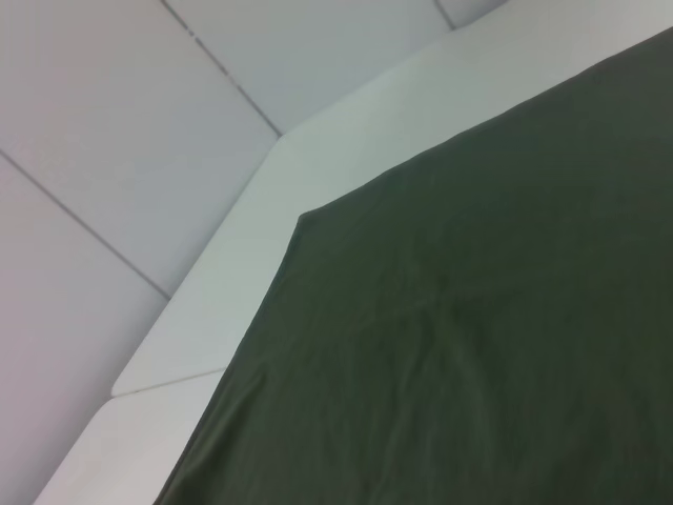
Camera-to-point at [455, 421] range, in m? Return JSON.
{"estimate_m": 0.386}

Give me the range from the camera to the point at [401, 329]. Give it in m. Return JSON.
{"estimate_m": 0.491}

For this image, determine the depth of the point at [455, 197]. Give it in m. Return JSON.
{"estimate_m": 0.581}

